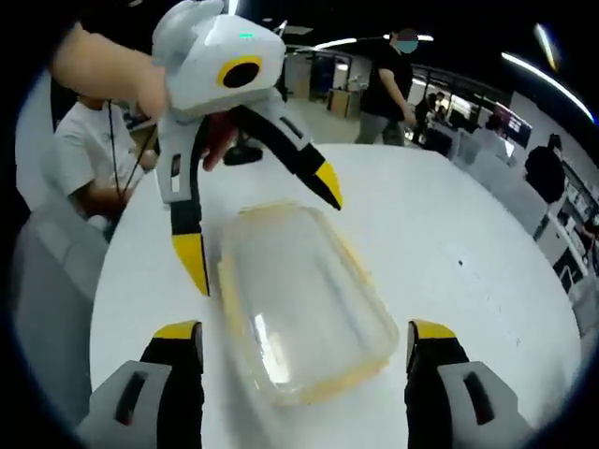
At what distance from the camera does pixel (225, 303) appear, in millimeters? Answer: about 198 millimeters
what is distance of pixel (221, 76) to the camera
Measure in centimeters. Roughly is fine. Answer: about 8 centimeters
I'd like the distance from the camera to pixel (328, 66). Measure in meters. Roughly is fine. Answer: about 3.54 meters
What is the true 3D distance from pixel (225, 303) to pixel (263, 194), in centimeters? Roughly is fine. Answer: about 21 centimeters
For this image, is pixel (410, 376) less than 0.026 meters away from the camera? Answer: no
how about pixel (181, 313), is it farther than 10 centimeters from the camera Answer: yes
